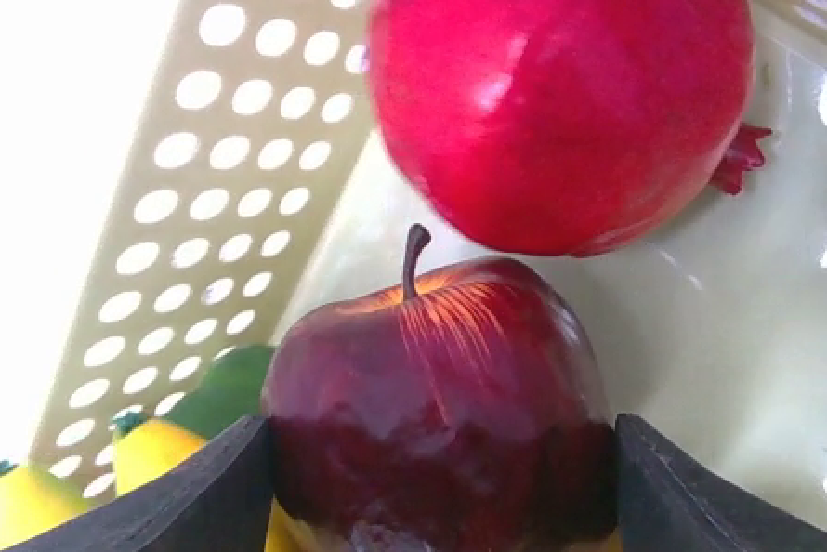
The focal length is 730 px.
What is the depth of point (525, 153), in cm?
12.3
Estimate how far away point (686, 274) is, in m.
0.184
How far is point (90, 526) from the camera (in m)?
0.090
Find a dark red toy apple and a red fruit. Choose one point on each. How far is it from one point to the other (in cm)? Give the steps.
Dark red toy apple: pixel (433, 404), depth ≈ 12.0 cm
Red fruit: pixel (562, 56), depth ≈ 11.4 cm
Gap in the image plane ≈ 5.8 cm
Depth gap = 12.0 − 11.4 = 0.6 cm
Distance = √(gap in the image plane² + depth gap²) = √(5.8² + 0.6²) = 5.8 cm
